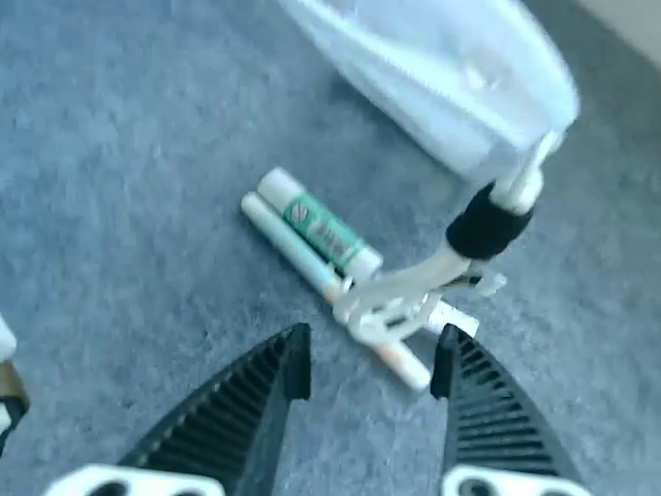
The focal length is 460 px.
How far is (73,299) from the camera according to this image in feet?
0.74

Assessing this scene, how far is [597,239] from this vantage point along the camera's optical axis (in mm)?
285

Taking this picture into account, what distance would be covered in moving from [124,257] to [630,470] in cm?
27.7

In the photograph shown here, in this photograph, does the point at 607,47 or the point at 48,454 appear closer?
the point at 48,454

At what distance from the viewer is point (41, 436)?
199 millimetres

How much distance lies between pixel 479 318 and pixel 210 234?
0.501 feet

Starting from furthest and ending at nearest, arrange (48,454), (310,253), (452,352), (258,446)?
(310,253), (48,454), (452,352), (258,446)

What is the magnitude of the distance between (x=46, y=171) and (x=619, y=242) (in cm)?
33.3

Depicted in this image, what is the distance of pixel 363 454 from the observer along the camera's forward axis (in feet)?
0.71

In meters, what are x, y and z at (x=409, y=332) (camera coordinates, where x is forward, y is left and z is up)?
(0.232, -0.033, -0.042)

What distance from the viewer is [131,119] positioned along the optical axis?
10.87 inches

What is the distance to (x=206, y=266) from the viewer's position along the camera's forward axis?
9.57 inches

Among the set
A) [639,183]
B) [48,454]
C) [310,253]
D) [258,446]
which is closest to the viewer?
[258,446]

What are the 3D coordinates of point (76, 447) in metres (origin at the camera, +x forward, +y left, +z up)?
(0.199, 0.114, -0.085)

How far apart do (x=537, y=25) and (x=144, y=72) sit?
0.966 ft

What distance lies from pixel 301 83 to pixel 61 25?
0.16m

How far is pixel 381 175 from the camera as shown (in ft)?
0.92

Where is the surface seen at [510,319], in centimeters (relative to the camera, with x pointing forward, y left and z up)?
(25.5, -9.1, -3.9)

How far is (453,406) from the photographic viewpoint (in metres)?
0.09

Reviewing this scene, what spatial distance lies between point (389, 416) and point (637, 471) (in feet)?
0.42

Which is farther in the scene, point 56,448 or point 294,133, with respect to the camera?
point 294,133

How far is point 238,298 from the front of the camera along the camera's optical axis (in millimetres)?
238

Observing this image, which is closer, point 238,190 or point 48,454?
point 48,454
